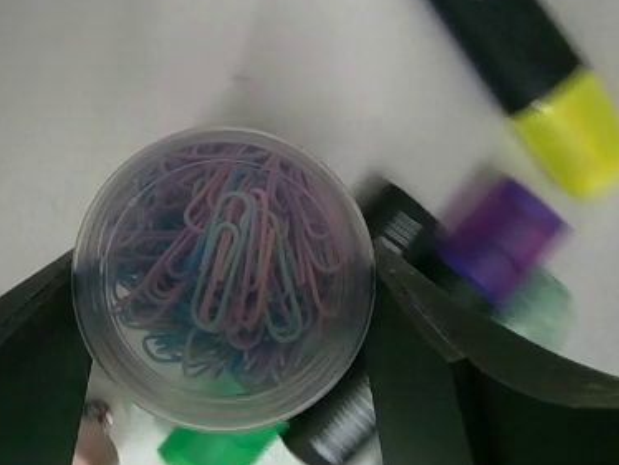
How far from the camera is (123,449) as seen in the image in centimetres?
20.1

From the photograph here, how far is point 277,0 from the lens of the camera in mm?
184

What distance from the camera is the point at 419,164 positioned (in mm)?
200

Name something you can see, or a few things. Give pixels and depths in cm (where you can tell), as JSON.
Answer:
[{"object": "clear round jar", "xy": [225, 254]}, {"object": "yellow cap", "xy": [578, 134], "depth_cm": 19.1}]

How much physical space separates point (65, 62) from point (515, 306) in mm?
151

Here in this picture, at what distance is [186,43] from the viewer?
18.2 centimetres

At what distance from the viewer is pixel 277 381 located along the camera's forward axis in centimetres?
12.5

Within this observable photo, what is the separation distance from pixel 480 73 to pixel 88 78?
11.4 cm

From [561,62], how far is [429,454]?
13.1 cm

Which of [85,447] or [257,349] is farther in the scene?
[85,447]

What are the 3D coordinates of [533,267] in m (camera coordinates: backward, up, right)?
(-0.207, -0.010, 0.068)

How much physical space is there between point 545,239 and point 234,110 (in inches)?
3.86

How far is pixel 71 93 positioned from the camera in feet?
0.59

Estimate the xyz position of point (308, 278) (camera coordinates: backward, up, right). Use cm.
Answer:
(-12.7, -0.9, 0.0)

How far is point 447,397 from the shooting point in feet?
0.29

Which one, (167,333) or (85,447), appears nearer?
(167,333)

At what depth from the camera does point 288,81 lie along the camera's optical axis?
18.9 centimetres

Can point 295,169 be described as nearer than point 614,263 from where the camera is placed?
Yes
